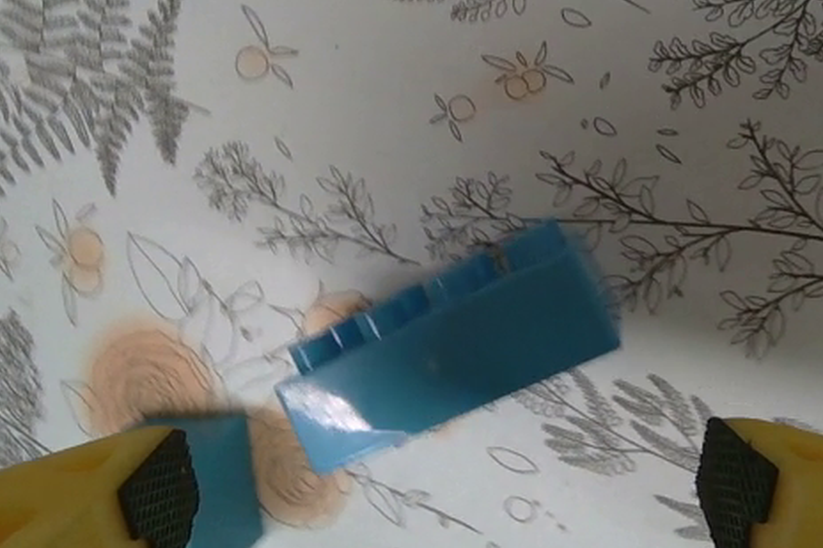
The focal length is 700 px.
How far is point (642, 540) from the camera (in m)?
0.148
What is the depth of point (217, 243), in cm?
16.9
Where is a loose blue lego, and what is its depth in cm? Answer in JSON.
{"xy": [460, 341], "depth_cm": 12.3}
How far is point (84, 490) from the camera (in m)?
0.071
